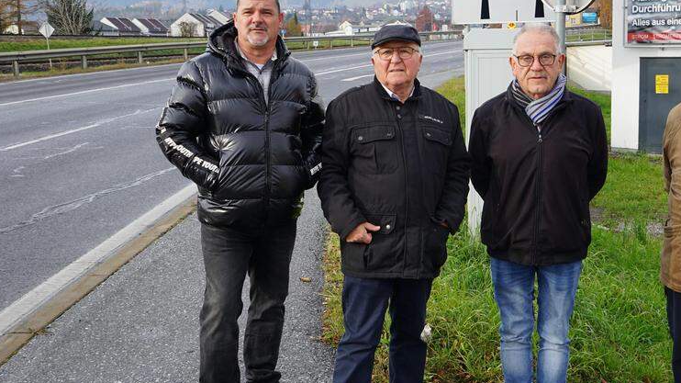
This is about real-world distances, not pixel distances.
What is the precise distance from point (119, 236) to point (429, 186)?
4.34m

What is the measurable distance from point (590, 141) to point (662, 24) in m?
9.84

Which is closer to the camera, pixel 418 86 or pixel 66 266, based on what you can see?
pixel 418 86

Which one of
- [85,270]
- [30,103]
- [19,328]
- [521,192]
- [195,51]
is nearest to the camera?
[521,192]

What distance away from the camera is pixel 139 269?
6052mm

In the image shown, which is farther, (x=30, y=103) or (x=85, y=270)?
(x=30, y=103)

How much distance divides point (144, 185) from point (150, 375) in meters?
5.42

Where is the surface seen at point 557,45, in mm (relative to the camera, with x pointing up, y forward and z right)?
(657, 3559, 978)

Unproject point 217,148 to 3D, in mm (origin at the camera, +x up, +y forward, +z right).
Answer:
(196, 3668, -557)

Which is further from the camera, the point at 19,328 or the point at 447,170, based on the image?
the point at 19,328

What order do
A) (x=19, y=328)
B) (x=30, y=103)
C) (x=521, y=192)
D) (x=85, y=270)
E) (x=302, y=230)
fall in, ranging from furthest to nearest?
(x=30, y=103) → (x=302, y=230) → (x=85, y=270) → (x=19, y=328) → (x=521, y=192)

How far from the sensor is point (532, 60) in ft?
11.7

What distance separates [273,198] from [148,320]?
1.85m

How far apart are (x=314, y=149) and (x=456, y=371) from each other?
1.43 meters

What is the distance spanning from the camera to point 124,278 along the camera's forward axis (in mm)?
5853

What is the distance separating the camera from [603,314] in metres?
4.89

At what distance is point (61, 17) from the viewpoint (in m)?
56.9

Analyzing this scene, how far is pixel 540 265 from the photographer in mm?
3610

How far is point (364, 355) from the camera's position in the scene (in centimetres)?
355

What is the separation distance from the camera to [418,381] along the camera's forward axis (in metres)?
3.73

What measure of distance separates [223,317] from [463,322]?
1.53 metres

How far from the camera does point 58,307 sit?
528cm

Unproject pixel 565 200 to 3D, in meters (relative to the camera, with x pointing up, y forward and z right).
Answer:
(-0.04, 3.56, 1.01)
